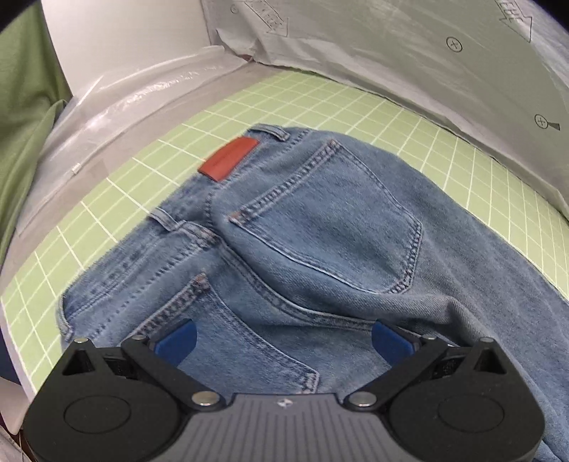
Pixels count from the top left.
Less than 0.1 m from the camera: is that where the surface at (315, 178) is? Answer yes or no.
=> no
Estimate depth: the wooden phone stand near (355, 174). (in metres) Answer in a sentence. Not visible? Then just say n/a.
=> n/a
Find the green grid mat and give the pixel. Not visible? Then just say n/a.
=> (106, 198)
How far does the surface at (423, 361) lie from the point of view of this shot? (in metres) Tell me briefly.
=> Looks like 0.073 m.
